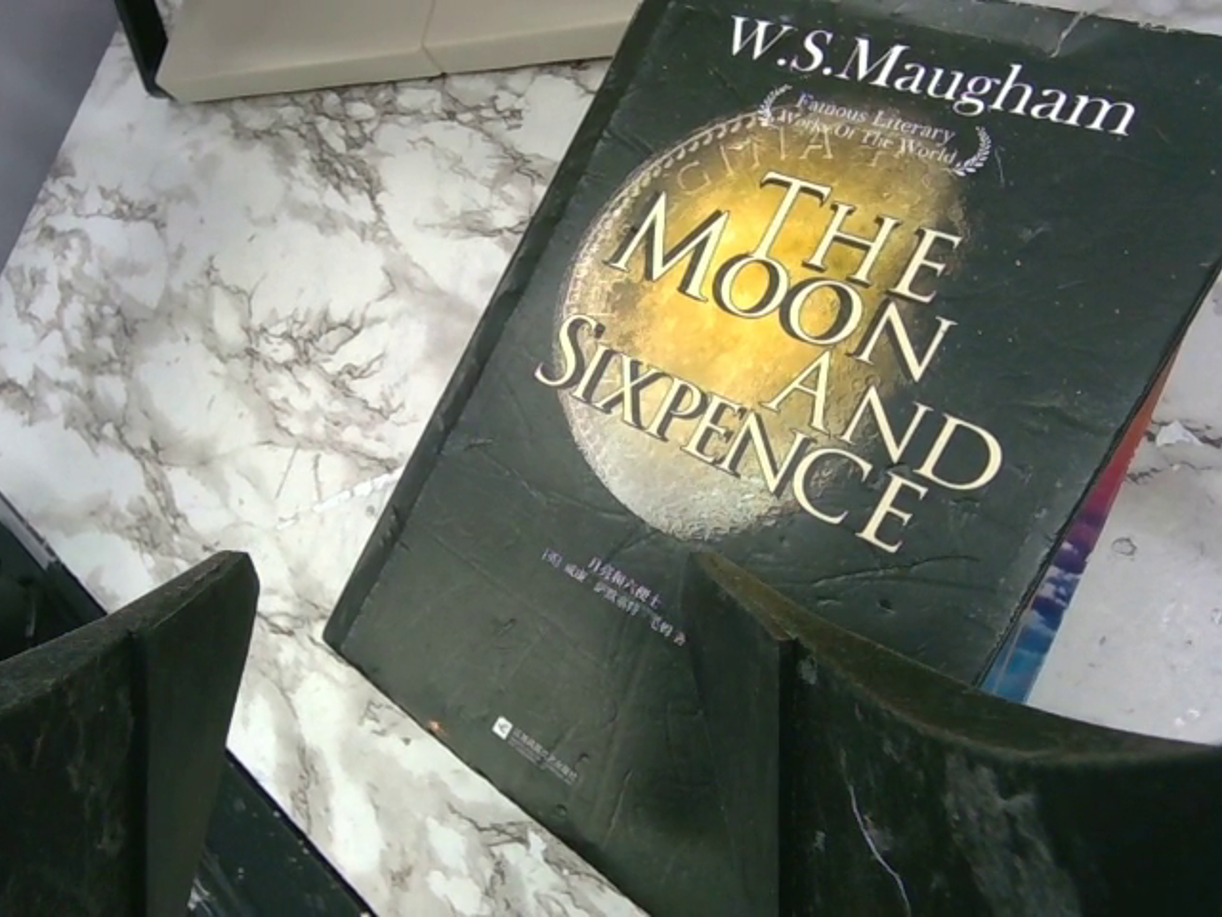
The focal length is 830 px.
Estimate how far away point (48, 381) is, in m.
0.591
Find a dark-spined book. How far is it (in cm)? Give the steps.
Location: (890, 220)
Edges: (529, 228), (1062, 532)
Span in the image = √((1062 - 529)² + (532 - 228)²) = 614 px
True span ≈ 14.9 cm
Distance = focal length · true span / span in the image = 830 · 14.9 / 614 = 20.1 cm
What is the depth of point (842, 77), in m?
0.197
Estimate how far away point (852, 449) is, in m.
0.181
